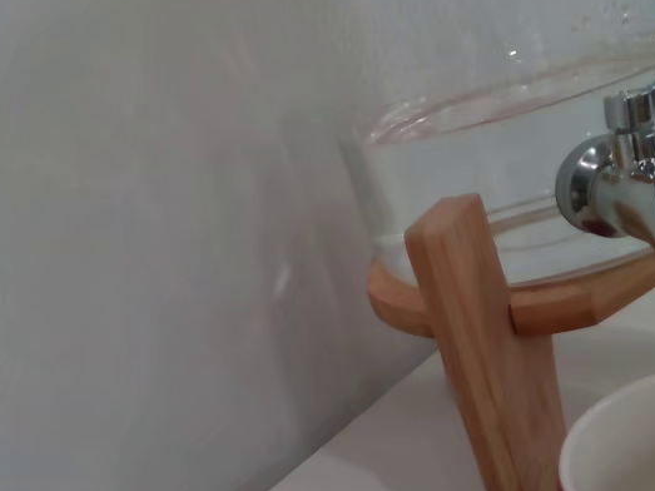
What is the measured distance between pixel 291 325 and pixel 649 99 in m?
0.24

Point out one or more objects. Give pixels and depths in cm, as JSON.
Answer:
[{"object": "faucet", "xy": [651, 197], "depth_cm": 21.1}]

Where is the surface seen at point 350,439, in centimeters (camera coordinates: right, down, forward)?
(1.2, 10.1, 40.1)

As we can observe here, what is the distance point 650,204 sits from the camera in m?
0.21

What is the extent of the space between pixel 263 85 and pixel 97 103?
0.09 metres

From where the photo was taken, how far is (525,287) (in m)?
0.26

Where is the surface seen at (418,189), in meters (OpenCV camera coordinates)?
(0.033, -0.020, 0.271)

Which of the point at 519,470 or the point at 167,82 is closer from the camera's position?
the point at 519,470

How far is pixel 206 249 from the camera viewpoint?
36.7 centimetres

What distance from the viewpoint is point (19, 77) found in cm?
30.6

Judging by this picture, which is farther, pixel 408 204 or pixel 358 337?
pixel 358 337

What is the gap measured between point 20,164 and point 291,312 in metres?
0.16

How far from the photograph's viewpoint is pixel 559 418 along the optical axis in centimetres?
27.3

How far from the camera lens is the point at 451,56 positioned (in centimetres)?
29.3

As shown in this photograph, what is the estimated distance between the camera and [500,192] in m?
0.26

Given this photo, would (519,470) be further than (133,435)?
No

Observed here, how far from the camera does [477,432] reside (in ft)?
0.80

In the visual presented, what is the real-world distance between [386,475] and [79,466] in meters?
0.14
